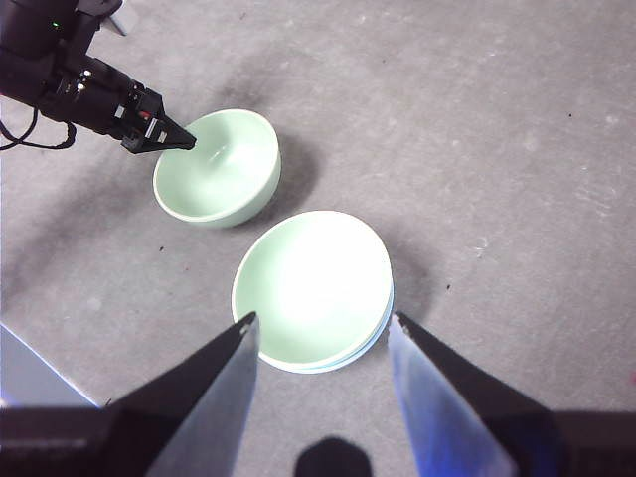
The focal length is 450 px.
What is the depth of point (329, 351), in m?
0.361
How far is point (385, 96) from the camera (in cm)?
53.5
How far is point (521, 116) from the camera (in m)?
0.487
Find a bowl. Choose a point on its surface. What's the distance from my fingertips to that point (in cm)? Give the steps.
Where the fingertips would meet: at (325, 323), depth ≈ 13.4 cm
Bowl: at (215, 184), depth ≈ 50.1 cm
Ahead = object depth − fingertip depth = 50.1 − 13.4 = 36.7 cm
Right of the fingertips ≈ -12.4 cm
Down from the fingertips ≈ -8.5 cm
Straight-line distance = √(ahead² + right² + down²) = √(36.7² + (-12.4)² + (-8.5)²) = 39.7 cm
